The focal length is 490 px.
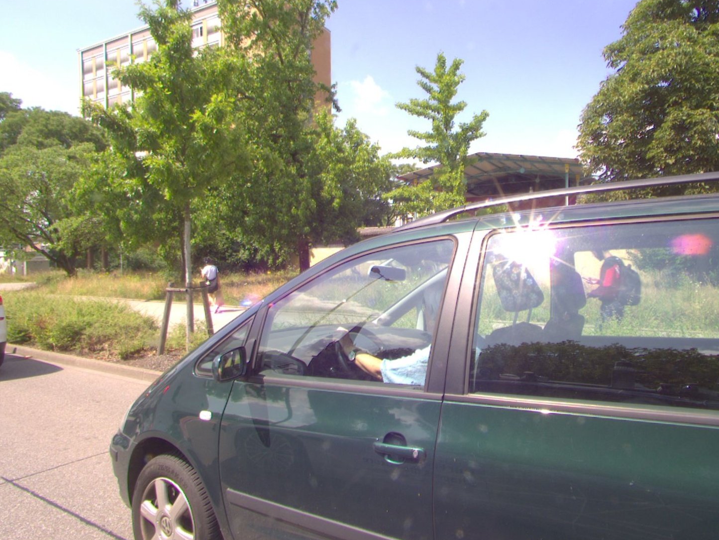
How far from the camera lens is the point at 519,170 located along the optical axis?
46.6 meters

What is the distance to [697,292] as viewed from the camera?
49.9 inches

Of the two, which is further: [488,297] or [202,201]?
[202,201]

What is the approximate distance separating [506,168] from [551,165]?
861 centimetres

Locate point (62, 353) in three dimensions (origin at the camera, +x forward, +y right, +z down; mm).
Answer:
(8871, -5077, 1390)

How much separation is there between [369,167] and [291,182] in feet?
11.2

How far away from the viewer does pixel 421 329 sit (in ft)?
11.0

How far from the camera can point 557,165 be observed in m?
39.3

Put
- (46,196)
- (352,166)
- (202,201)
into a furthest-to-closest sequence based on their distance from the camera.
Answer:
(46,196) → (352,166) → (202,201)

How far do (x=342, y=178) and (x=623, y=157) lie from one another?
9773 mm

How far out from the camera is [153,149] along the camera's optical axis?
7.73 meters

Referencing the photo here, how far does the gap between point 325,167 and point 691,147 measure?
1280cm

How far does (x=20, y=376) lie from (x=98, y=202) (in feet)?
40.0

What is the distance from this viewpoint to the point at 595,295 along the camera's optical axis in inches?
55.7

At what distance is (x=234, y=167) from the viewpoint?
869 centimetres

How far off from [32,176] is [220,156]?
96.6ft

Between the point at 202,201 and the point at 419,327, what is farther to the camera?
the point at 202,201

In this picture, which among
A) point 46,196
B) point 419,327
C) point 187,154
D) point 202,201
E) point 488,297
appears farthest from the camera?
point 46,196

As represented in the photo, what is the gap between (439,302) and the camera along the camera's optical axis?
78.2 inches

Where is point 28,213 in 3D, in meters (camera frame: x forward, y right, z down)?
(28.26, -18.00, -2.93)

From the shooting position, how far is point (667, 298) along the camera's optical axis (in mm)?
1241

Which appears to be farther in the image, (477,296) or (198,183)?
(198,183)

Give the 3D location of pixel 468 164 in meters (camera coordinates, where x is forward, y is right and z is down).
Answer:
(16.06, 3.66, -3.38)
